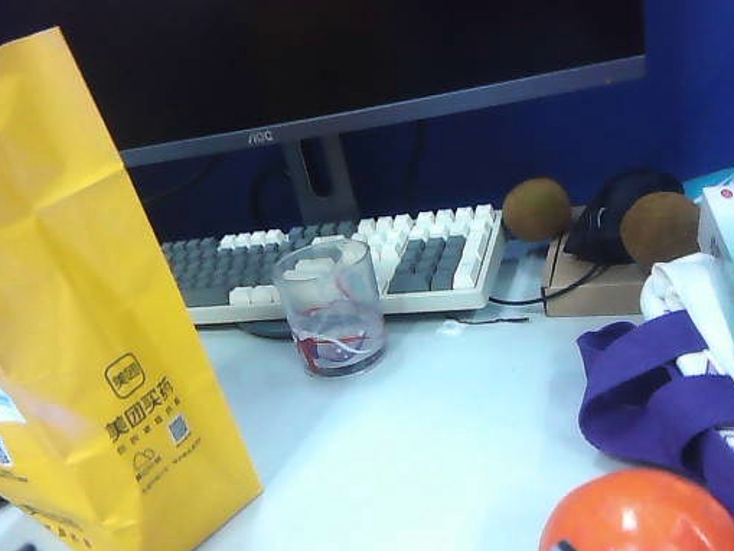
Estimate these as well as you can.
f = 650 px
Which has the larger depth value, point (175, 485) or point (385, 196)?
Point (385, 196)

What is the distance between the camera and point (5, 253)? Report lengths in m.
~0.295 meters

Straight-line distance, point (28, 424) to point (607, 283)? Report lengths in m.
~0.410 meters

